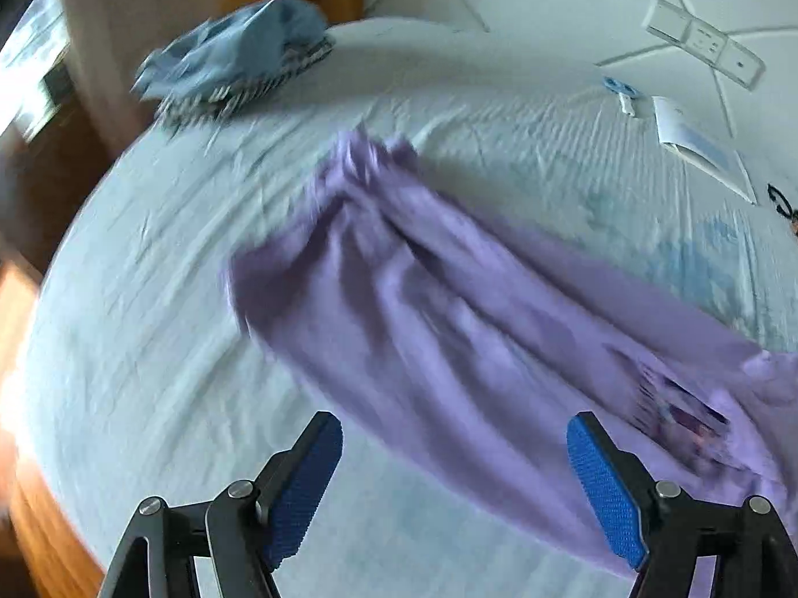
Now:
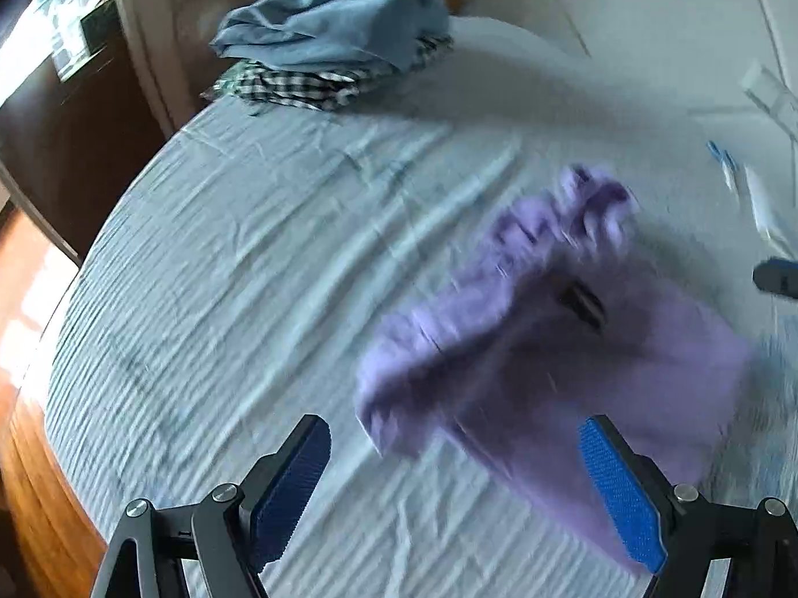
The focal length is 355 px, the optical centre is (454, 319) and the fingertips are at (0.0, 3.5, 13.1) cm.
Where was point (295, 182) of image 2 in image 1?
[188, 180]
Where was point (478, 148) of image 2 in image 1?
[331, 123]
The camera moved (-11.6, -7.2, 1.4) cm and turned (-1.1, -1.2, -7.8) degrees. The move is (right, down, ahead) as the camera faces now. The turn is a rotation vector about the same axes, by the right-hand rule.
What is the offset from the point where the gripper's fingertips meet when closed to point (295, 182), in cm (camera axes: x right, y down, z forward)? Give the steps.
In image 1: (188, 180)
Lens distortion: too large to triangulate
Estimated depth ≈ 26.1 cm
Right of the camera ≈ -13.4 cm
Down from the camera ≈ -11.6 cm
Offset = (right, down, depth) - fingertips = (-13.4, -11.6, 26.1) - (0.0, 3.5, 13.1) = (-13.4, -15.1, 13.0) cm
Between the fingers? no
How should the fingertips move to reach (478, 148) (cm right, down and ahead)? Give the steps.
In image 1: (331, 123)
Lens distortion: too large to triangulate
Estimated depth ≈ 30.3 cm
Right of the camera ≈ 2.3 cm
Down from the camera ≈ -16.0 cm
Offset = (right, down, depth) - fingertips = (2.3, -16.0, 30.3) - (0.0, 3.5, 13.1) = (2.3, -19.5, 17.2) cm
Between the fingers? no
